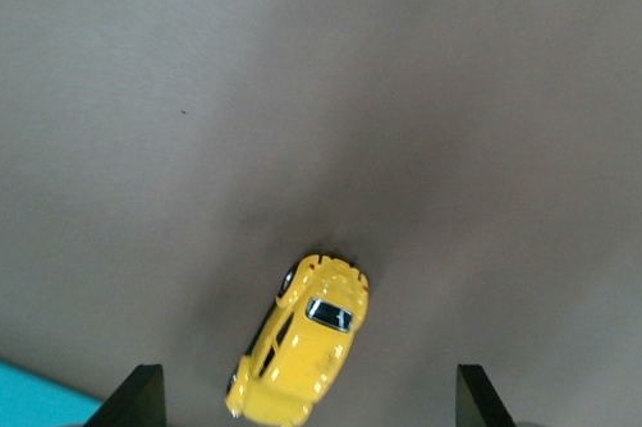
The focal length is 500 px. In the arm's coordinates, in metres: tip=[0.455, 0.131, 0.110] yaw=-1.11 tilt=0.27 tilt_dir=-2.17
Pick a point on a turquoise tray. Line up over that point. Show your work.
Turquoise tray: pixel (8, 417)
Where the gripper would land: (295, 237)
Gap right in the image ≈ -0.138 m
Gap up in the image ≈ -0.059 m
Image right, in the arm's axes = (cos(yaw), sin(yaw)) = (cos(-1.11), sin(-1.11)) = (0.445, -0.896)
Image up, in the arm's axes = (-sin(yaw), cos(yaw)) = (0.896, 0.445)
Move = gap right · image right + gap up · image up = -0.138 · (0.445, -0.896) + (-0.059) · (0.896, 0.445) = (-0.114, 0.097) m
New position = tip + move = (0.455, 0.131) + (-0.114, 0.097) = (0.341, 0.228) m
Length of the move = √((-0.114)² + 0.097²) = 0.150 m
Lined up before moving (within 0.02 m)? 0.150 ≥ 0.02, so no
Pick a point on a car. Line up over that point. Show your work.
Car: pixel (301, 340)
Where the gripper would land: (295, 237)
Gap right in the image ≈ -0.002 m
Gap up in the image ≈ -0.044 m
Image right, in the arm's axes = (cos(yaw), sin(yaw)) = (cos(-1.11), sin(-1.11)) = (0.445, -0.896)
Image up, in the arm's axes = (-sin(yaw), cos(yaw)) = (0.896, 0.445)
Move = gap right · image right + gap up · image up = -0.002 · (0.445, -0.896) + (-0.044) · (0.896, 0.445) = (-0.040, -0.018) m
New position = tip + move = (0.455, 0.131) + (-0.040, -0.018) = (0.415, 0.113) m
Length of the move = √((-0.040)² + (-0.018)²) = 0.044 m
Lined up before moving (within 0.02 m)? 0.044 ≥ 0.02, so no
